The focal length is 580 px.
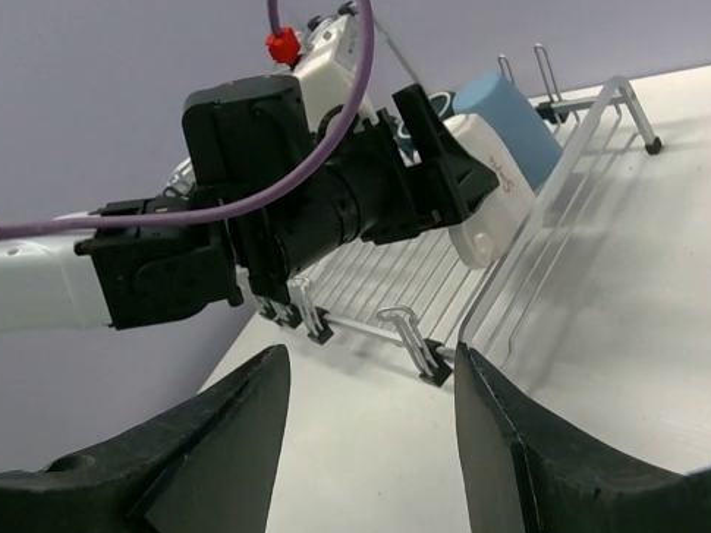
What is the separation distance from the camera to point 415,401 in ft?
1.777

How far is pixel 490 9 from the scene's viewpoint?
2.286 ft

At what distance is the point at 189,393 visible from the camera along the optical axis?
33.95 inches

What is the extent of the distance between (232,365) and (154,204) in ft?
1.645

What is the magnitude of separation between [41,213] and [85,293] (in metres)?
0.475

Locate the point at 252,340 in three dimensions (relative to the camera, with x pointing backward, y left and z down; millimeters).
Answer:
(-832, 146, 106)

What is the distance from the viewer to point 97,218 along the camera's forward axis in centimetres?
34.8

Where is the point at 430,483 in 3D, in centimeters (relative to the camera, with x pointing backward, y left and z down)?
(-47.0, -6.2, 18.2)

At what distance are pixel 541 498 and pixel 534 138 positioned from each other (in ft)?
1.701

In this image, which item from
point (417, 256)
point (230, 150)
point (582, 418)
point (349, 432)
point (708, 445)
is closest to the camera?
point (230, 150)

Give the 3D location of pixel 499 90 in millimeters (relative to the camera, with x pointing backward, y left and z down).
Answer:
(-517, -130, -159)

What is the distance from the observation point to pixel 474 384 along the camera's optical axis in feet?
0.367

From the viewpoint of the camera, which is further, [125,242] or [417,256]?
[417,256]

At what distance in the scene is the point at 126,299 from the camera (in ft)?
1.119

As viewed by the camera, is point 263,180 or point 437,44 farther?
point 437,44

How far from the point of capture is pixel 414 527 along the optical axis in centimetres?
45.2

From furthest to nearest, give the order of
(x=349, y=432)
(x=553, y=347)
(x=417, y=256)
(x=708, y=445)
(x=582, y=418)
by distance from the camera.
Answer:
(x=417, y=256) → (x=349, y=432) → (x=553, y=347) → (x=582, y=418) → (x=708, y=445)

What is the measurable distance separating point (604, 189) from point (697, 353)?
0.220 m

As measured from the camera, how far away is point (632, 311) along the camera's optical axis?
45.2 cm

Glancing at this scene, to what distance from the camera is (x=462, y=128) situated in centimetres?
46.7

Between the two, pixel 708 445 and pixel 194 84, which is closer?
pixel 708 445

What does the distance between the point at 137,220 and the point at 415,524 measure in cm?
31.3

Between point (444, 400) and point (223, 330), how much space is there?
18.34 inches
